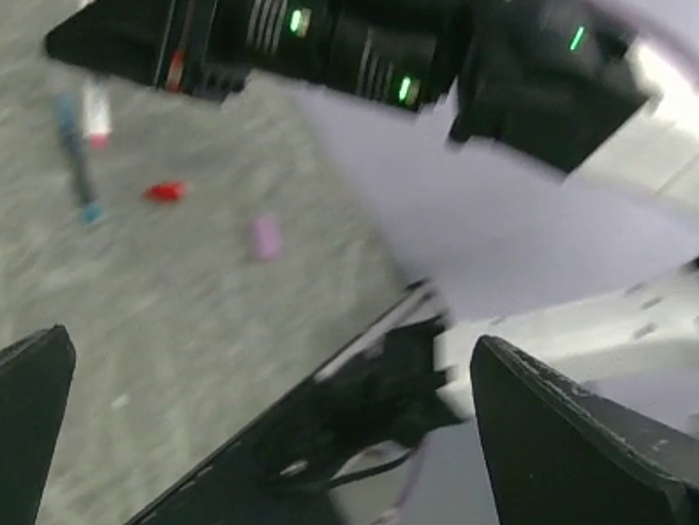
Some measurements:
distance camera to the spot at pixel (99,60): 0.352 m
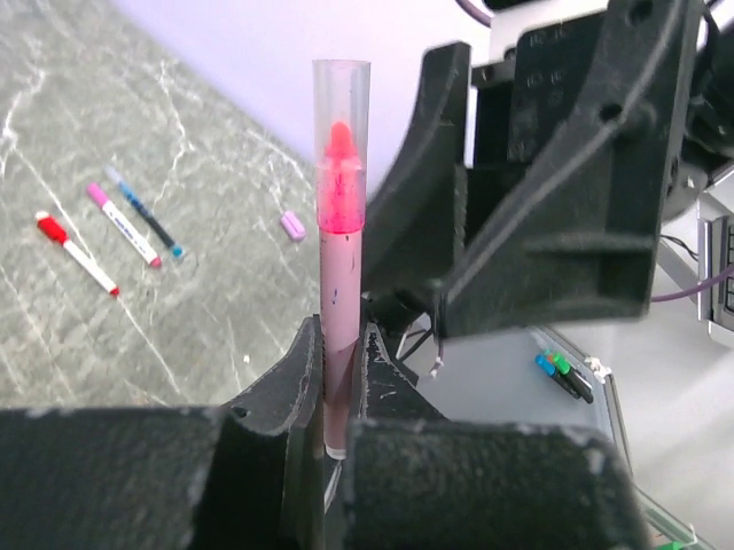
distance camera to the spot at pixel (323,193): 0.105 m
